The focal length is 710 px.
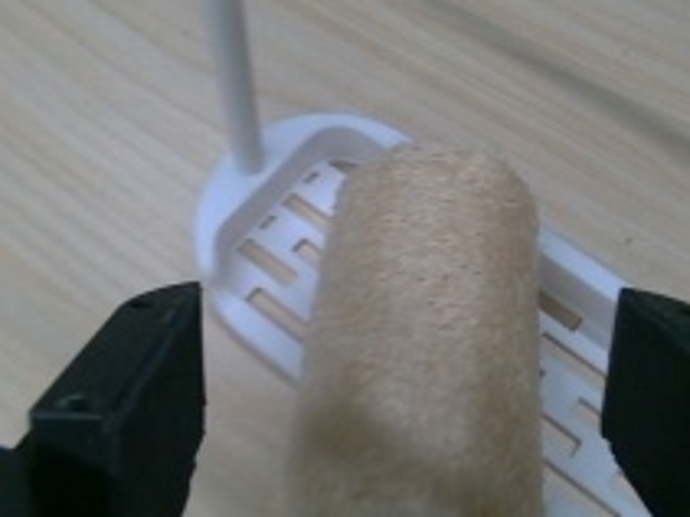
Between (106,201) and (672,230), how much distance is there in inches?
6.10

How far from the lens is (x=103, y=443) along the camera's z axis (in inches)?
2.55

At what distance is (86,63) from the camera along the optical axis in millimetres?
215

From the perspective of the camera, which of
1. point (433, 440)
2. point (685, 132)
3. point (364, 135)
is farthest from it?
point (685, 132)

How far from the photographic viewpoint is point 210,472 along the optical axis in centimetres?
16.3

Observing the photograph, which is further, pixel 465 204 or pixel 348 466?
pixel 465 204

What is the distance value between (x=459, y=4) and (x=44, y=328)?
15.9cm

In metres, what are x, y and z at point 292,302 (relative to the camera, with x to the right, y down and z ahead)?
(-0.013, 0.011, 0.180)

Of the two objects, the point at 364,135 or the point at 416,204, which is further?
the point at 364,135

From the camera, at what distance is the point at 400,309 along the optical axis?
5.23 inches

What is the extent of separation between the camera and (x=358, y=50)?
22.1cm

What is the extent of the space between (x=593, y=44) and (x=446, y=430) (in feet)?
0.504

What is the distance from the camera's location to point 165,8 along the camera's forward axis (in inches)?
8.89

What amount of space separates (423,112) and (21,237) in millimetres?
118

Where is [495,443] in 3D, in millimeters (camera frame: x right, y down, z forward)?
(26, 32, 122)

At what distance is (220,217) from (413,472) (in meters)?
0.084

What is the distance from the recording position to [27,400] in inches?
6.65

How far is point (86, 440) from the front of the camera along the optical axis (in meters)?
0.065

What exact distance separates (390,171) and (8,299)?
105 mm

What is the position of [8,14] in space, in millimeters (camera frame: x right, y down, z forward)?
(-106, -76, 223)

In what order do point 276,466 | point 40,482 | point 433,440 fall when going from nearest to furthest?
point 40,482 → point 433,440 → point 276,466

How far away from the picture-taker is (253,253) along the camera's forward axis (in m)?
0.186

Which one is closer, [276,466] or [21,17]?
[276,466]
